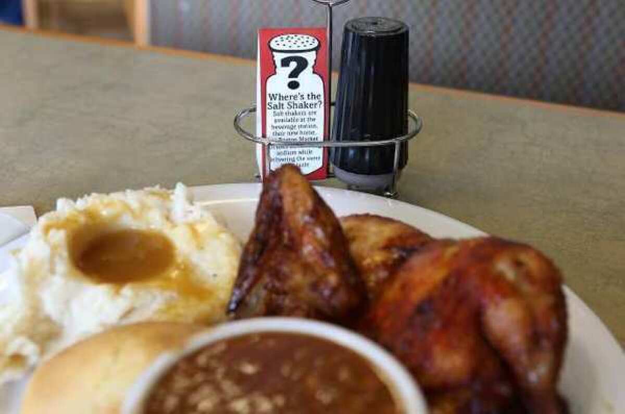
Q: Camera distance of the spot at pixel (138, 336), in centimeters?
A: about 50.8 centimeters
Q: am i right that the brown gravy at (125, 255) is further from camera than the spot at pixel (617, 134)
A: no
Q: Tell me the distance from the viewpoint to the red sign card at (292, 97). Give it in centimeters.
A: about 65.1 centimeters
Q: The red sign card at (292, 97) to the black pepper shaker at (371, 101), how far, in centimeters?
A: about 4.5 centimeters
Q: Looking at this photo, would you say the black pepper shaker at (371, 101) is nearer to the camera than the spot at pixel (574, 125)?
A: yes
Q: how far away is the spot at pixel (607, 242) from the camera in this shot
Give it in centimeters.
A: about 66.5 centimeters
